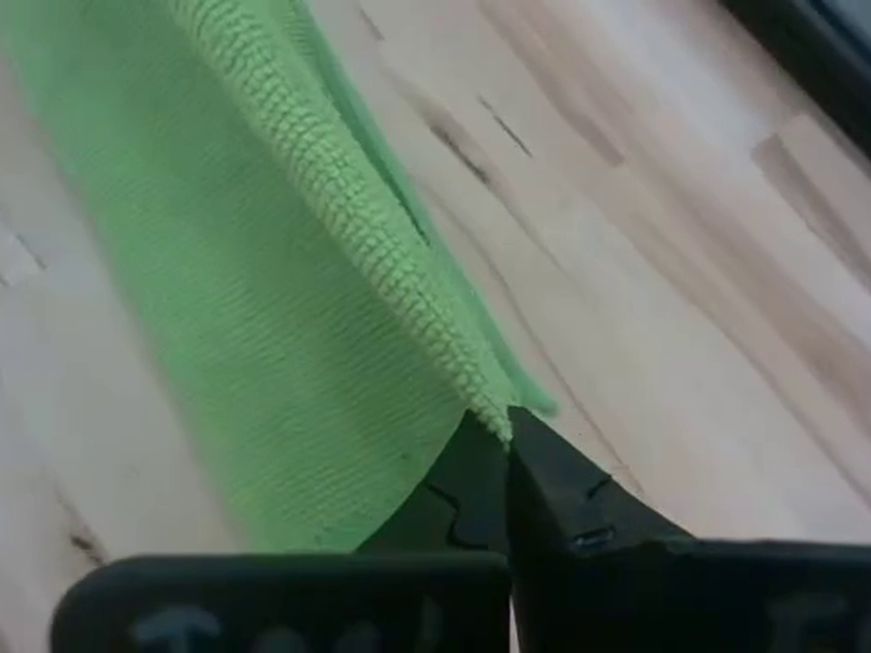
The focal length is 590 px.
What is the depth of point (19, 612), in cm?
13.5
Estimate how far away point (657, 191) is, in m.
0.21
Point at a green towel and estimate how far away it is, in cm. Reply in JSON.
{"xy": [331, 350], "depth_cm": 15.0}
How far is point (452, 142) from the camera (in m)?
0.20
